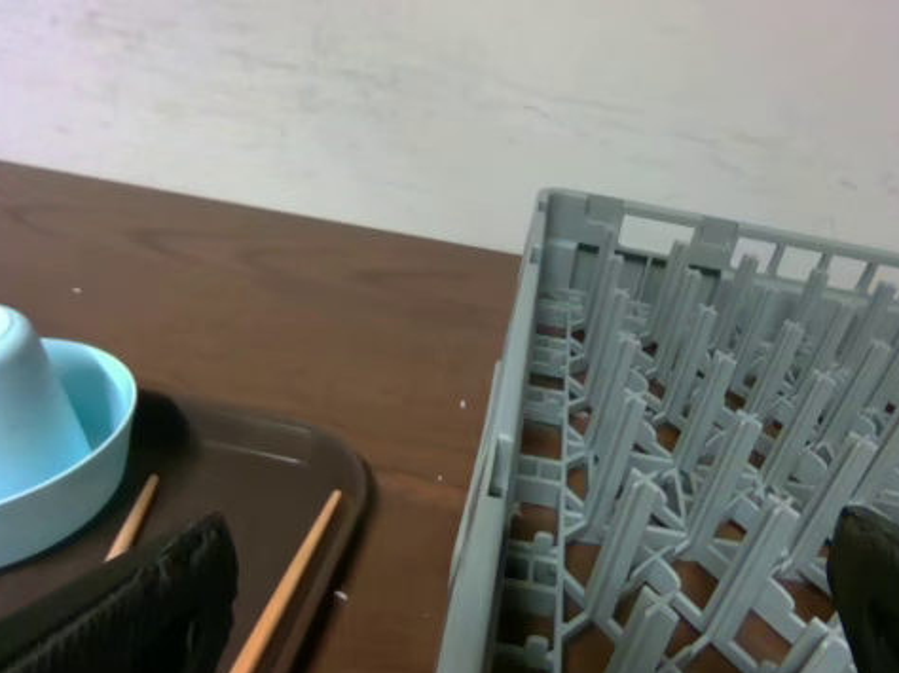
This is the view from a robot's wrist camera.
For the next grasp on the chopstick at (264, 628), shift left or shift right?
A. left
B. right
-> A.
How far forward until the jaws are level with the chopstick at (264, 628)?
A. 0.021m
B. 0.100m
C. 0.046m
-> B.
